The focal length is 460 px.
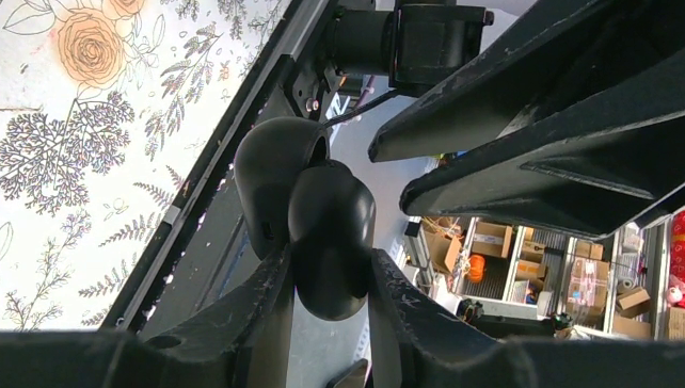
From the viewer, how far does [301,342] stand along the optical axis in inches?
21.36

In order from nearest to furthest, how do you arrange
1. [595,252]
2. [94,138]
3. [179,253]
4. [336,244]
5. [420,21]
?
[336,244], [94,138], [179,253], [420,21], [595,252]

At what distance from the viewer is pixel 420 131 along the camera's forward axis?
144mm

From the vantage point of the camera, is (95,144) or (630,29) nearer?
(630,29)

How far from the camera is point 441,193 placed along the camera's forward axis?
0.127 m

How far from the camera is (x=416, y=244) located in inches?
35.22

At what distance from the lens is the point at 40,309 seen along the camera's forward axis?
0.244 meters

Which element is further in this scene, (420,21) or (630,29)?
(420,21)

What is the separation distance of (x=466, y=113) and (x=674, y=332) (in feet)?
12.561

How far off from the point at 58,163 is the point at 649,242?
436.0 cm

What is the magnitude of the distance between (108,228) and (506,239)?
13.303ft

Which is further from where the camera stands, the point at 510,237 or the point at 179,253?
the point at 510,237

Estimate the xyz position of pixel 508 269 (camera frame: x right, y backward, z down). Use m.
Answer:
(1.403, -3.890, 0.638)

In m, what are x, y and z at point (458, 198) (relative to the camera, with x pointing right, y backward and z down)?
(0.033, -0.133, 0.001)

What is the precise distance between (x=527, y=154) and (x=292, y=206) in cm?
6.3

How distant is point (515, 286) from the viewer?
384.6 cm

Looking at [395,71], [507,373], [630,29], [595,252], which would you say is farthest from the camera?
[595,252]

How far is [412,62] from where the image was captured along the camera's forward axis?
0.410m

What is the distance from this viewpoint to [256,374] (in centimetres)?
7.3

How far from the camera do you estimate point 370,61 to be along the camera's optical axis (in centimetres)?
45.0

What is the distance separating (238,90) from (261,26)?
2.32 inches

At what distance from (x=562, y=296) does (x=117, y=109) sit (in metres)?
3.906

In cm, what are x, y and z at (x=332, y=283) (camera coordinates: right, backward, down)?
(-0.3, -12.6, 2.4)
